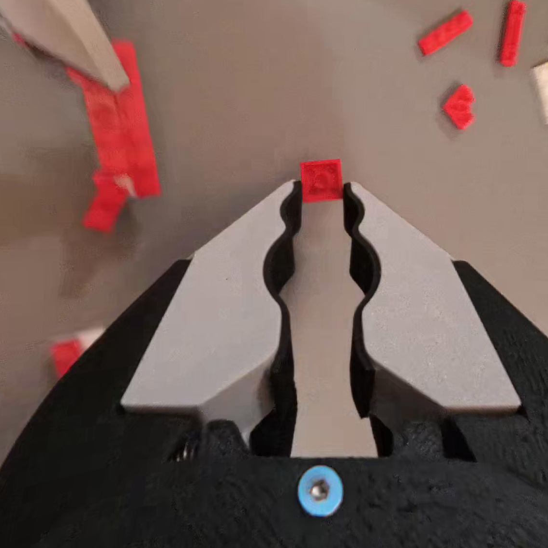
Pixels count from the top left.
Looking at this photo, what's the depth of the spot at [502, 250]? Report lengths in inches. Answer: 7.9
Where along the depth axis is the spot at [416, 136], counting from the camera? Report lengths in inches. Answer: 6.8
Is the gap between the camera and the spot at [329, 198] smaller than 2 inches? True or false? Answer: false
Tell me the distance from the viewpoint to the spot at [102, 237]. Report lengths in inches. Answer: 5.9
